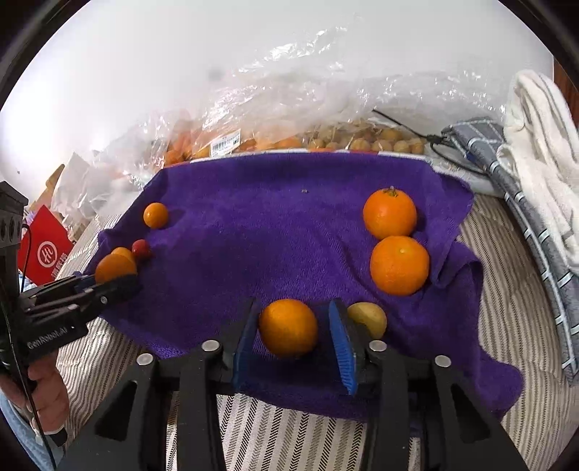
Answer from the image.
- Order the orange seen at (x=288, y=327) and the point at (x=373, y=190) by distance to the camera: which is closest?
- The orange seen at (x=288, y=327).
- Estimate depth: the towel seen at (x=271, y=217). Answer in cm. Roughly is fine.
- 20 cm.
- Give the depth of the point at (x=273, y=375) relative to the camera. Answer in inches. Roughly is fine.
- 5 in.
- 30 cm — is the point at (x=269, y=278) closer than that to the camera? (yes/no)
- Yes.
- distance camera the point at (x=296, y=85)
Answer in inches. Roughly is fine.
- 10 in.
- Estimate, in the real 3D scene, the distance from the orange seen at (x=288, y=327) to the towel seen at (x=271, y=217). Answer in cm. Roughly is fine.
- 12 cm.
